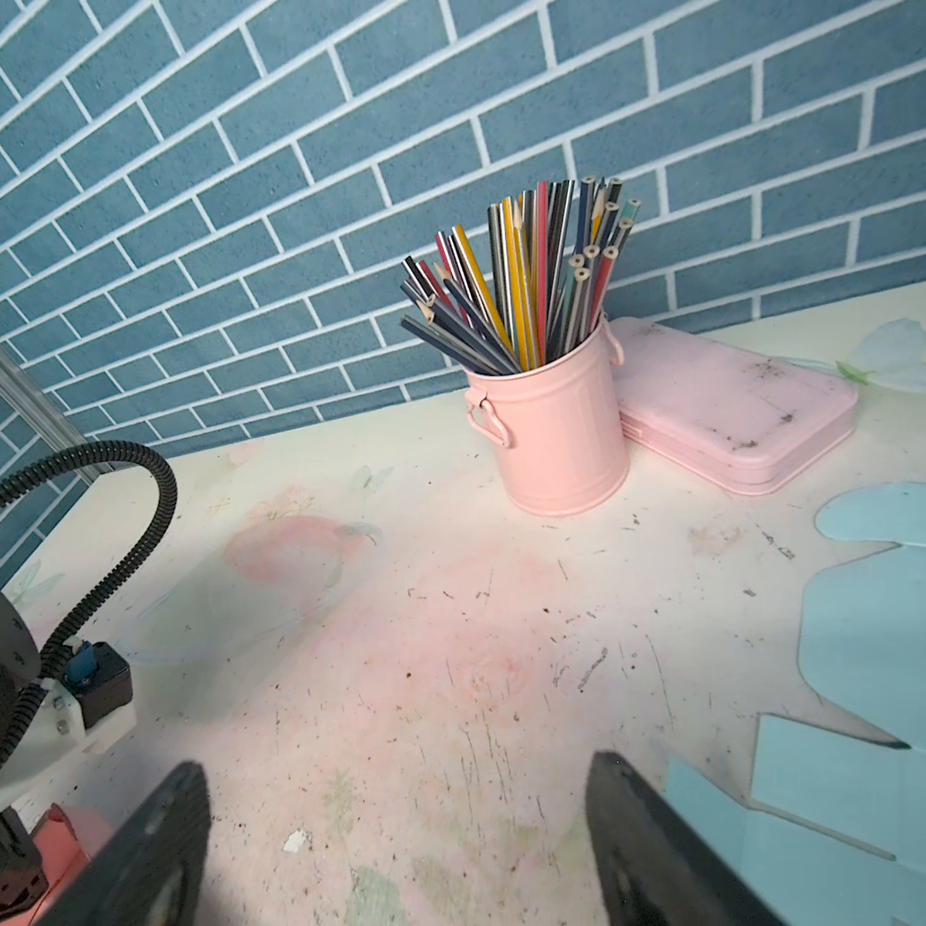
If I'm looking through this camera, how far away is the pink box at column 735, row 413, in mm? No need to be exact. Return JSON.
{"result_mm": 333}

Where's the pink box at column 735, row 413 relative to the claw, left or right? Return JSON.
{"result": "right"}

